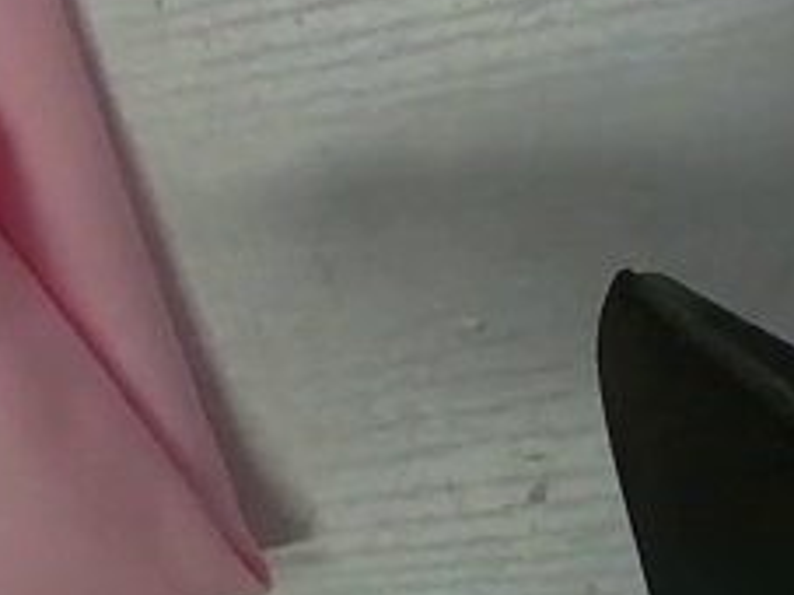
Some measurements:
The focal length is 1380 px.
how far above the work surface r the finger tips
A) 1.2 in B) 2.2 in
B
